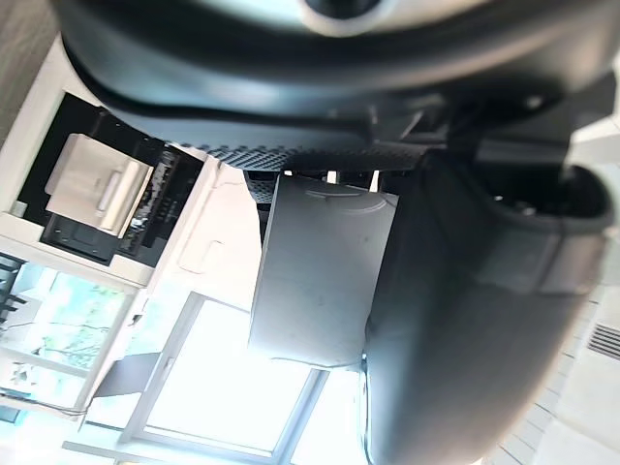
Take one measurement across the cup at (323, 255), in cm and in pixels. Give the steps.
True span ~ 6.0 cm
Edge pixels: (302, 363), (337, 185)
Span in pixels = sqrt((337 - 302)**2 + (363 - 185)**2) = 181 px
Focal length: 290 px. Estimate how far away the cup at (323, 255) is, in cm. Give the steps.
Distance from the camera = focal length * true span / span in pixels = 290 * 6.0 / 181 = 9.6 cm
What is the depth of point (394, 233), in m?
0.062
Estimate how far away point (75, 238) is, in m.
1.014
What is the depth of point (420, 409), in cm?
5.8
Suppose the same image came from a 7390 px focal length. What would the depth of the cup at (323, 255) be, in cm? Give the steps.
Distance from the camera = focal length * true span / span in pixels = 7390 * 6.0 / 181 = 245.0 cm
